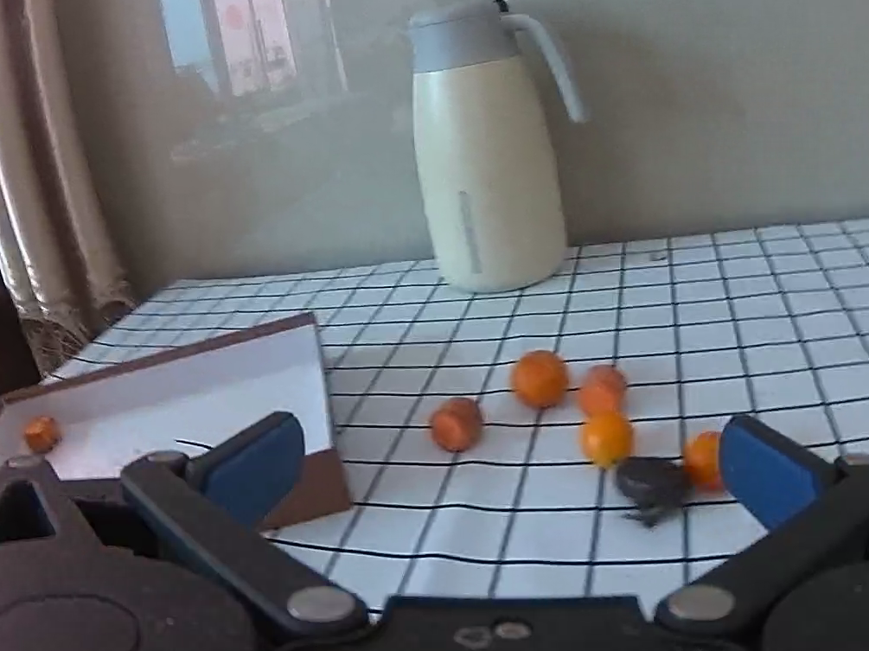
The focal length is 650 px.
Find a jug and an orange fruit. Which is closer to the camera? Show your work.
Jug: at (488, 174), depth ≈ 56.6 cm
Orange fruit: at (540, 376), depth ≈ 41.5 cm
Comparison: 41.5 < 56.6
Answer: orange fruit
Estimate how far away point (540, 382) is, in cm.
41.4
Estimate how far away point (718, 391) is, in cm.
40.5
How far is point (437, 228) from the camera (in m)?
0.61
